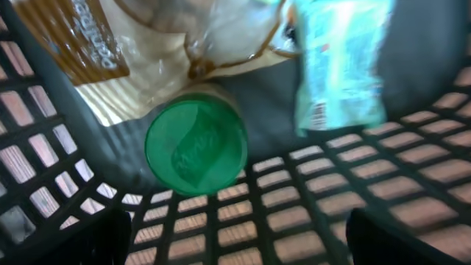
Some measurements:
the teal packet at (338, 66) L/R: Right.
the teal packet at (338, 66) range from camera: 19.4cm.
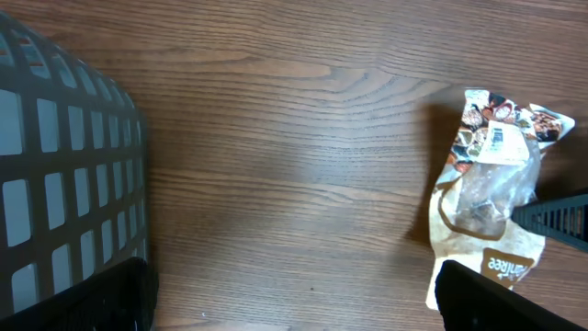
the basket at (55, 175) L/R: Left.
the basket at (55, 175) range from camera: 14.3cm.
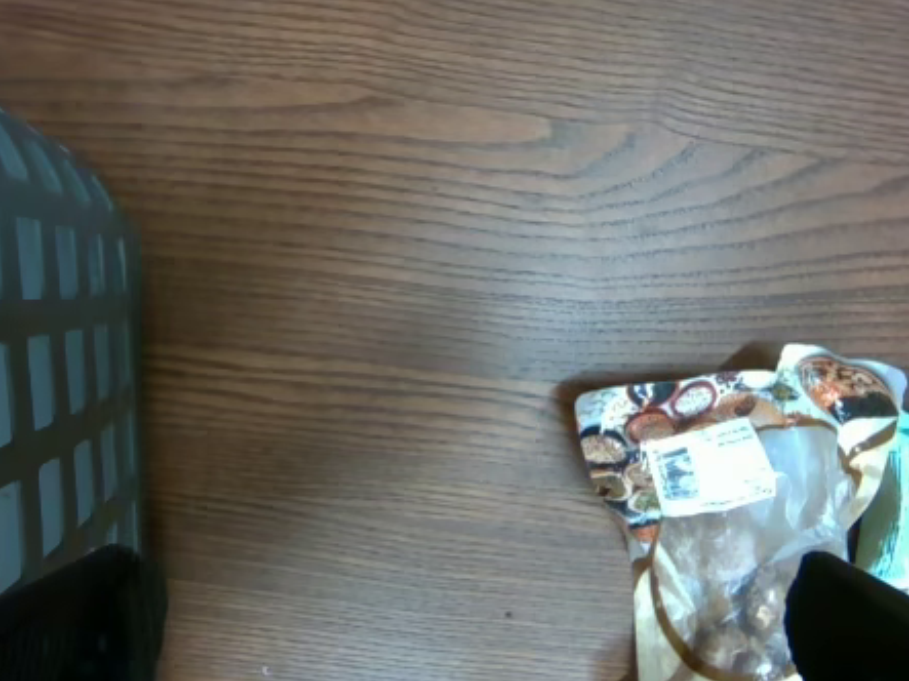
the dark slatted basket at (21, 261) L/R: Left.
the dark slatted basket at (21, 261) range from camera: 19.0cm.
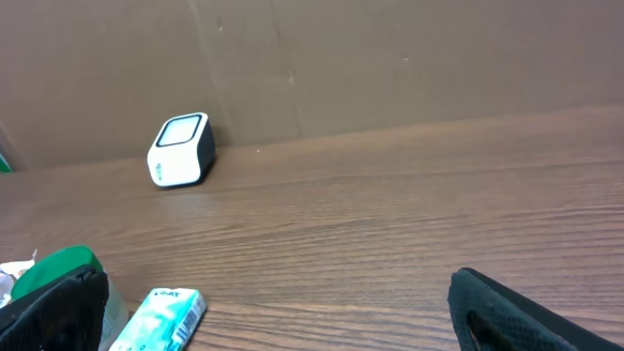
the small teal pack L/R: Left.
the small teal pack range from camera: 30.2cm.
